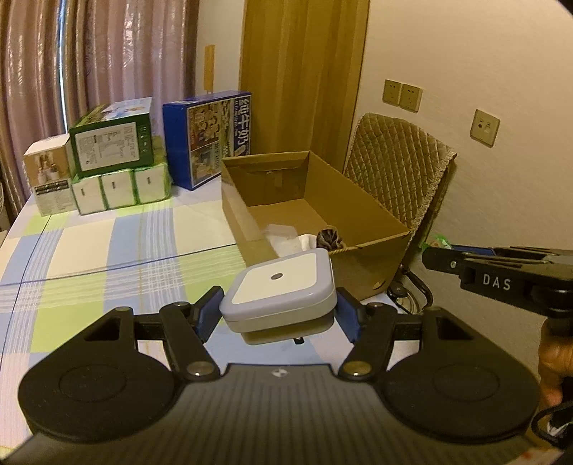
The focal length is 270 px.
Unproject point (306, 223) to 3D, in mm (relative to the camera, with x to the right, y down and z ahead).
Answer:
(59, -9, 598)

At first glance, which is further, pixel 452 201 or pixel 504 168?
pixel 452 201

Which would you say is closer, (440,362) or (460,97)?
(440,362)

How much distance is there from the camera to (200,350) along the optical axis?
6.8cm

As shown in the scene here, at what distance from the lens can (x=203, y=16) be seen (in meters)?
1.02

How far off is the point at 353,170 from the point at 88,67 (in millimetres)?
1510

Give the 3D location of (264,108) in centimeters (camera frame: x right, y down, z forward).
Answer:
(-5.4, -40.4, 84.9)

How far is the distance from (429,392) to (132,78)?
5.399ft

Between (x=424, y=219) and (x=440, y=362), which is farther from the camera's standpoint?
(x=424, y=219)

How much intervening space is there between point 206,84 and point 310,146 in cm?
56.1

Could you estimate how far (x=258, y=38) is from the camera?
691mm

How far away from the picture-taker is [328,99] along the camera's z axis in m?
0.94

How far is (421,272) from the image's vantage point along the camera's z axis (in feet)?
2.95

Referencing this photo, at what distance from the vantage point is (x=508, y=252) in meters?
0.16

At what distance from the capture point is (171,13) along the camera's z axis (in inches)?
41.29

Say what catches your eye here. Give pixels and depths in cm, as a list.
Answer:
- open cardboard box (372, 258): 35.6 cm
- green box (110, 147): 49.8 cm
- square white night-light plug (279, 286): 13.3 cm
- blue milk carton case (211, 138): 66.7 cm

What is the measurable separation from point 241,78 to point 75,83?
1086mm

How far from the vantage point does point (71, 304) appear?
0.34m
